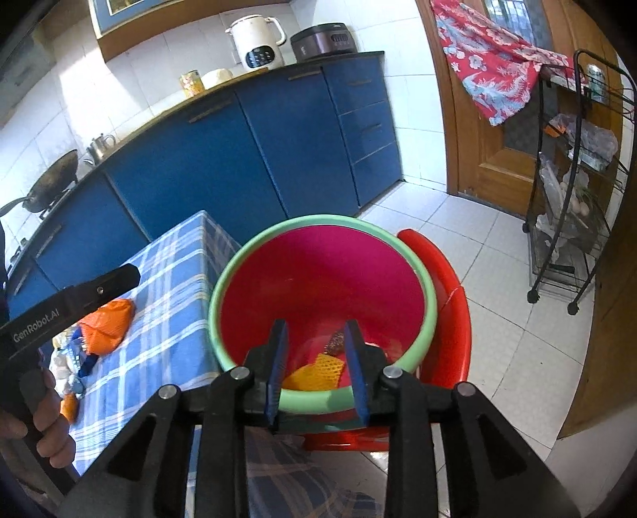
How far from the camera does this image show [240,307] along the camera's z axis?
296 millimetres

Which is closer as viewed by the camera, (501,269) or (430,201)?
(501,269)

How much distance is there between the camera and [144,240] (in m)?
0.62

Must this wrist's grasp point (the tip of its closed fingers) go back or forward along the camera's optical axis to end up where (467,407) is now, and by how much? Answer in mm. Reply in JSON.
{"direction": "back", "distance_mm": 73}

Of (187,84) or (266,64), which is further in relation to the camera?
(266,64)

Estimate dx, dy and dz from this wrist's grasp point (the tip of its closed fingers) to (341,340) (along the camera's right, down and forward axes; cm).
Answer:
(4.5, 10.5, 30.6)

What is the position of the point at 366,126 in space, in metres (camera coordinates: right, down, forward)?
(0.230, -0.644, 1.000)

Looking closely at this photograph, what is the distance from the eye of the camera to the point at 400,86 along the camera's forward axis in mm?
918

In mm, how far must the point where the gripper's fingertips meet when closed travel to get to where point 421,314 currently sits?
156

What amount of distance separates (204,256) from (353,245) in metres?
0.22

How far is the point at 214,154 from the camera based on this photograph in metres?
0.66

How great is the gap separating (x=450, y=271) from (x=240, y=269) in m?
0.26

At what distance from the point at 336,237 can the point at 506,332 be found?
67.5 cm

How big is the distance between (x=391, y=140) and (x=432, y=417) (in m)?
1.34

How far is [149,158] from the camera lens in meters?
0.54

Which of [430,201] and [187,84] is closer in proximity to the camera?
[187,84]

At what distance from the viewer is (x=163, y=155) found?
558mm

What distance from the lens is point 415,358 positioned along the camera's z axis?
0.17 metres

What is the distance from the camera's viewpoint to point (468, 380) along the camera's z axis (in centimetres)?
53.7

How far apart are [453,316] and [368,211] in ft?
3.48

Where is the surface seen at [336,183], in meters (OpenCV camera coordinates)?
(0.085, -0.354, 1.032)

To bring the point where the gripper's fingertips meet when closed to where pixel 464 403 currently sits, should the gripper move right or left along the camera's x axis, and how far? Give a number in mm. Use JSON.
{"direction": "right", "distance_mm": 46}

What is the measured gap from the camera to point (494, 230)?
2.880ft

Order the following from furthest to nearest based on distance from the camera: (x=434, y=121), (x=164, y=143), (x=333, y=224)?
(x=434, y=121) > (x=164, y=143) > (x=333, y=224)

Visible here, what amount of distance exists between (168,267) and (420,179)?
4.341ft

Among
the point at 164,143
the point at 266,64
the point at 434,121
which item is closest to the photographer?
the point at 164,143

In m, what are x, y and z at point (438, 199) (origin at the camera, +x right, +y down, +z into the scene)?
(0.636, -0.340, 1.141)
